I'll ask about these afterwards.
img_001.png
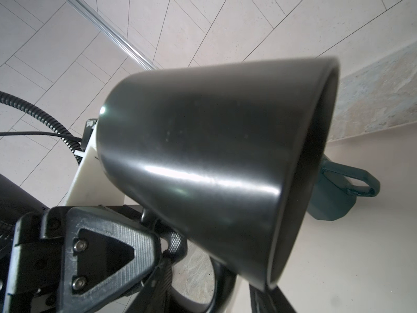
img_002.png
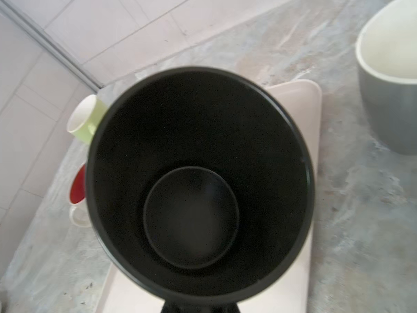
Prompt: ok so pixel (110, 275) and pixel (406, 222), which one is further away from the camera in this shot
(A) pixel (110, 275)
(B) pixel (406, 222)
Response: A

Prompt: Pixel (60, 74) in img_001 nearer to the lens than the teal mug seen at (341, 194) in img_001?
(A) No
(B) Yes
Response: A

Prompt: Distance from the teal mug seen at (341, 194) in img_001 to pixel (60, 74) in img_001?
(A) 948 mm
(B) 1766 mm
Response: A

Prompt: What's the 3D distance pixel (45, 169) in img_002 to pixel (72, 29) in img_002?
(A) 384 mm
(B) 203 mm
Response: A

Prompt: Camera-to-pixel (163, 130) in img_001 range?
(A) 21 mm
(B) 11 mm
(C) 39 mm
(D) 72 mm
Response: D

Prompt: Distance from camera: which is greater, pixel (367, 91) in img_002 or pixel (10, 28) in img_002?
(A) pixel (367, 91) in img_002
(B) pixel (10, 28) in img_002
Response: B

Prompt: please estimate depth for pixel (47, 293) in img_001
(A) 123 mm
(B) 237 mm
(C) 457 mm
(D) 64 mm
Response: A

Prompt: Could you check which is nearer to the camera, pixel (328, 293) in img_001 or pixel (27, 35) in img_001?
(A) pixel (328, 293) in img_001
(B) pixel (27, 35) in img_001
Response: A

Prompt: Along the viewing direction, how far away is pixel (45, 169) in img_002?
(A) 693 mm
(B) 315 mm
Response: A

